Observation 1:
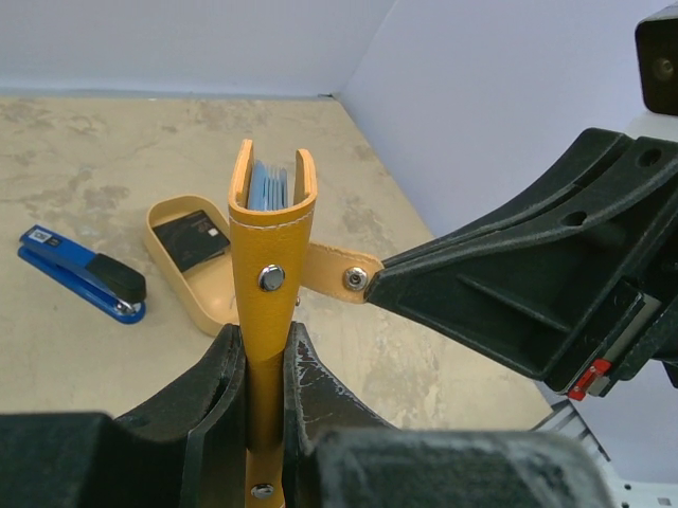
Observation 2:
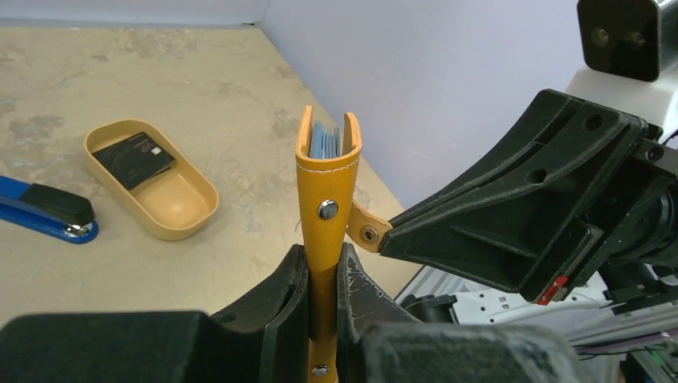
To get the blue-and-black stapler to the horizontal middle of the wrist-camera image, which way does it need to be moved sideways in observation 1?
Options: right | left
right
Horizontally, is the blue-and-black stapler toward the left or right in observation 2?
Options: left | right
left
